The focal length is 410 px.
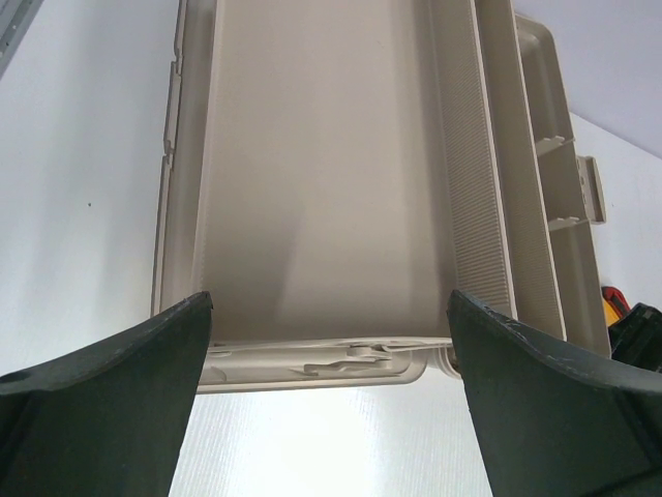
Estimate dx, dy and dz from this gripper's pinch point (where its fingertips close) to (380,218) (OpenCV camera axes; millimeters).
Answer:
(30, -38, 102)

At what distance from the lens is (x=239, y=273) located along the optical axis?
0.21 m

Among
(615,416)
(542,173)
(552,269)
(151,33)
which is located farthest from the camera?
(542,173)

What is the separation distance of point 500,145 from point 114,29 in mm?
409

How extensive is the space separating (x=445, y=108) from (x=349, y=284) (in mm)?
149

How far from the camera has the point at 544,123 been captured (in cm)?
50.9

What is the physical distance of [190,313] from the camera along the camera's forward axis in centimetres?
12.8

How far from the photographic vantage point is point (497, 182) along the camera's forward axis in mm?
241

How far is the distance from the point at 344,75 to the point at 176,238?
16.2 cm

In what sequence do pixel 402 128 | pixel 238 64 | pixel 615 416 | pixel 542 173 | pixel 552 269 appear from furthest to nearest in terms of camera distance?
pixel 542 173 > pixel 552 269 > pixel 402 128 > pixel 238 64 > pixel 615 416

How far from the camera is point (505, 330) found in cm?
10.3

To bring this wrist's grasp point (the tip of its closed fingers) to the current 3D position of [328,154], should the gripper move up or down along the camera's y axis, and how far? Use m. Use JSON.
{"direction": "up", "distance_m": 0.077}

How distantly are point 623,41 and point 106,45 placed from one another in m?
0.64

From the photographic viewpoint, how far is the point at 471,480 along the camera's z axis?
0.44m

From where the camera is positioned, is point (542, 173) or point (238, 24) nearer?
point (238, 24)

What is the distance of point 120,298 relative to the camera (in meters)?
0.36

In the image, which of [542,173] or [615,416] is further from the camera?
[542,173]

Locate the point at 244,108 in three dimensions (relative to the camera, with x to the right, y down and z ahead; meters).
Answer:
(-0.052, -0.083, 0.232)

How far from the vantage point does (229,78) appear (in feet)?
0.76

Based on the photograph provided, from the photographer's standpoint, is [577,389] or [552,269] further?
[552,269]

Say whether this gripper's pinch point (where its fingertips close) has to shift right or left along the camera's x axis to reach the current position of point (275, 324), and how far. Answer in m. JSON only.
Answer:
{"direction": "left", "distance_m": 0.029}

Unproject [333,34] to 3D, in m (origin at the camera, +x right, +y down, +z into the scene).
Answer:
(-0.001, -0.146, 0.270)

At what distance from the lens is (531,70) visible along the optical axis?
1.750 feet

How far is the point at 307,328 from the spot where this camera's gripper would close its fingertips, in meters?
0.08

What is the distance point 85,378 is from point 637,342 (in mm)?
527

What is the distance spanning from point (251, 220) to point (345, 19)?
0.16 m

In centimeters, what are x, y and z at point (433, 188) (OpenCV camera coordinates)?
(6.7, -4.2, 27.3)
